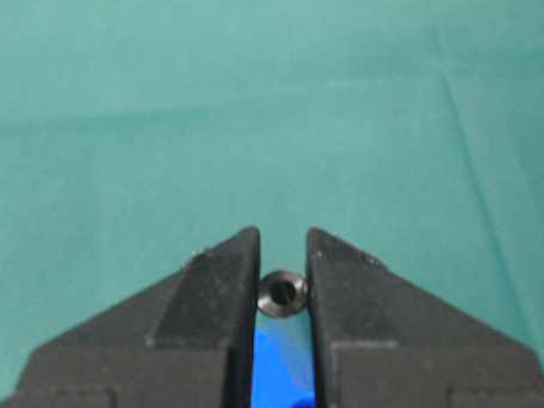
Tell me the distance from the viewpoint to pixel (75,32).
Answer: 15.0 in
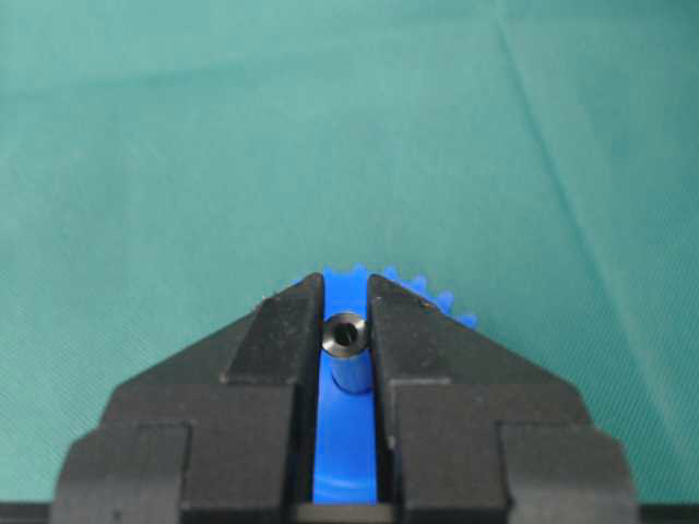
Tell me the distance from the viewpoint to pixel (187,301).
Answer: 9.7 in
